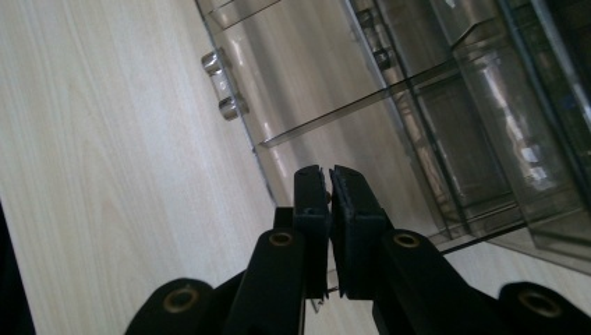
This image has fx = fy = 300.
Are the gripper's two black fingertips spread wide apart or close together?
The fingertips are close together, nearly shut.
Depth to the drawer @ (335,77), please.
Approximately 19.0 centimeters.
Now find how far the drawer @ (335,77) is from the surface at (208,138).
Approximately 8.9 centimeters.
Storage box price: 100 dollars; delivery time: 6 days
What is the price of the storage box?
100 dollars
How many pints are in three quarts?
six pints
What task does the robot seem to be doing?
opening or closing a clear plastic drawer
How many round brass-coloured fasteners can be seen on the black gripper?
four
